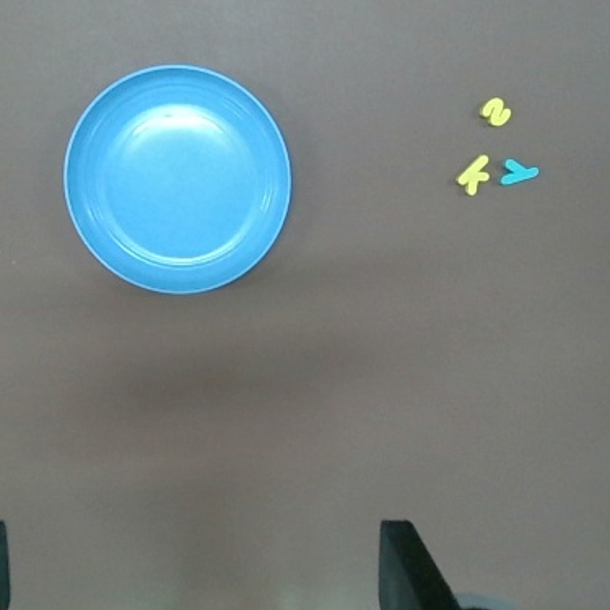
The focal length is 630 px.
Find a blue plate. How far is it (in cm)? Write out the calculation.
Location: (178, 179)
Endpoints: (178, 65), (178, 291)
Span in pixels = 291 − 65 = 226 px
Physical span ≈ 19.8 cm
Depth = focal length × physical span ÷ span in pixels = 630 × 19.8 ÷ 226 = 55.2 cm
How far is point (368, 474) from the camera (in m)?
0.657
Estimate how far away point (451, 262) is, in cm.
60.1
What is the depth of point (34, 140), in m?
0.564
